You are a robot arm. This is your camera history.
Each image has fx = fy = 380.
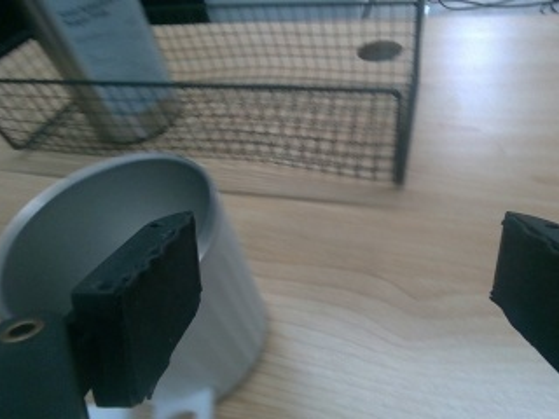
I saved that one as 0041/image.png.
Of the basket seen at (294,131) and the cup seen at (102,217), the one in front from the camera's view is the cup.
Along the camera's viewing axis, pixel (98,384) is 6.6 cm out.
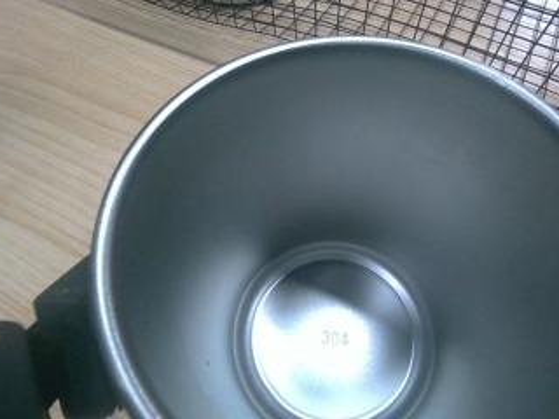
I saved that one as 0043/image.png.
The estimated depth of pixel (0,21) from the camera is 26.3 cm.
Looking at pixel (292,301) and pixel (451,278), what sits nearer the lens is pixel (451,278).
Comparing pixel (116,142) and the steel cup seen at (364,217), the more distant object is pixel (116,142).
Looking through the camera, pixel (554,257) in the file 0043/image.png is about 7.4 cm away.
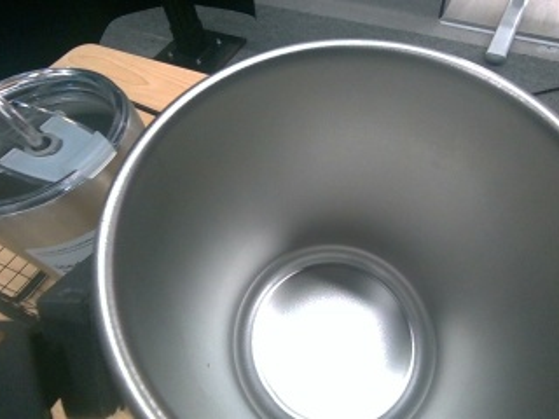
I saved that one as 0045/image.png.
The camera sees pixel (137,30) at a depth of 166.4 cm.
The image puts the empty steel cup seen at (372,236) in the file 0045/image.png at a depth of 11.9 cm.
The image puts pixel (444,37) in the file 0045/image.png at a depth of 145.0 cm.
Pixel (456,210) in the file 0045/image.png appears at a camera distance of 9.4 cm.
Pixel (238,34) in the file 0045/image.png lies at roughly 162.2 cm from the camera.
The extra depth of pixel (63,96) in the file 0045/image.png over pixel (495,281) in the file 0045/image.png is 10.6 cm.
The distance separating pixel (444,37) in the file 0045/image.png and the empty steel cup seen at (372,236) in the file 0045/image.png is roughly 162.8 cm.
